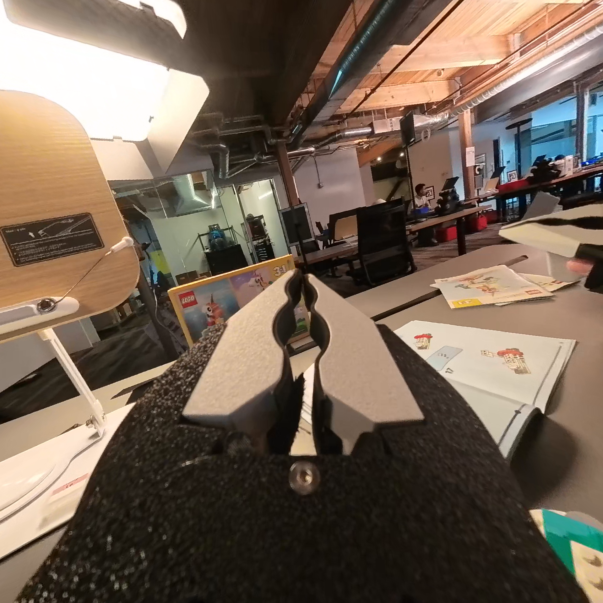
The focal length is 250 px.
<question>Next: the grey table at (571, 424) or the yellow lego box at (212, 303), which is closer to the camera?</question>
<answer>the grey table</answer>
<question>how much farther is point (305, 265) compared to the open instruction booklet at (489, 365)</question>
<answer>192.5 cm</answer>
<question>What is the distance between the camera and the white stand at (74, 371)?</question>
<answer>27.6 cm</answer>
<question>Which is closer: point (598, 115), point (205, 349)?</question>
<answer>point (205, 349)</answer>
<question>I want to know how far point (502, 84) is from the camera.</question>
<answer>489.7 cm</answer>
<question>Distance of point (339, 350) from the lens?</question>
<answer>8.4 cm</answer>
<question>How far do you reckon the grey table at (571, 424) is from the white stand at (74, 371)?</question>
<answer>44.7 cm</answer>
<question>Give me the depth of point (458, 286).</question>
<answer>47.5 cm</answer>
